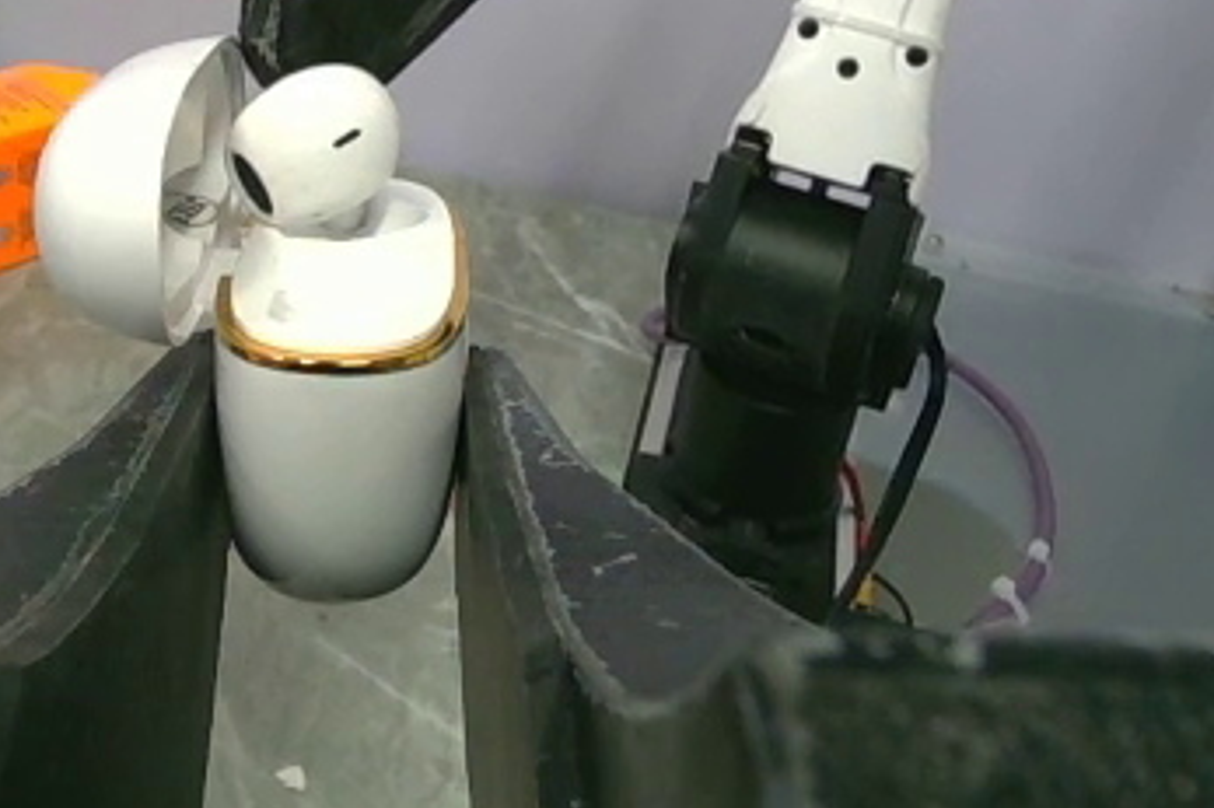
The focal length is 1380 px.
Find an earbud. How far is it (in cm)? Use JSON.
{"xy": [316, 138], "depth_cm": 13.5}
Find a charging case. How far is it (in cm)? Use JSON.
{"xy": [337, 337], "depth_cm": 11.5}
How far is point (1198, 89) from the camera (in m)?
0.702
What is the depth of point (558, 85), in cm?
79.7
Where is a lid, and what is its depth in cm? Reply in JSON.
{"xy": [138, 197], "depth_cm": 12.9}
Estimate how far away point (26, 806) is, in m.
0.065
